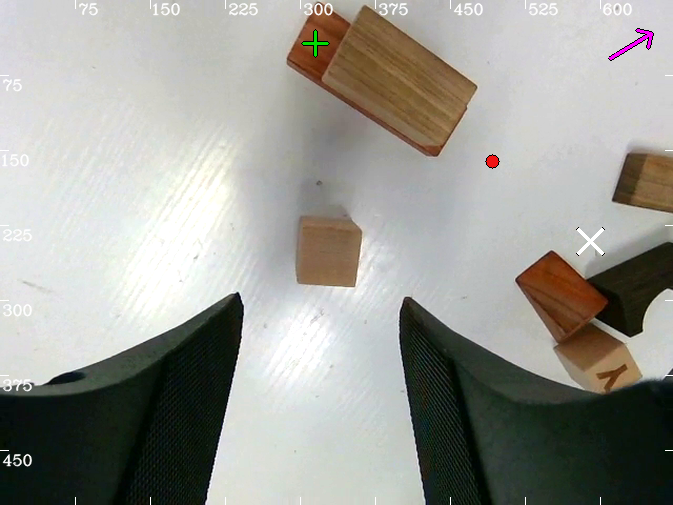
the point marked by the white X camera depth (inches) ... 10
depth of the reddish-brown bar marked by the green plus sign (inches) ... 8
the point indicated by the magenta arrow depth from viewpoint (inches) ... 9
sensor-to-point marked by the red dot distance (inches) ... 9
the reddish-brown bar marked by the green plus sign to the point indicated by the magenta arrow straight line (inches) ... 7
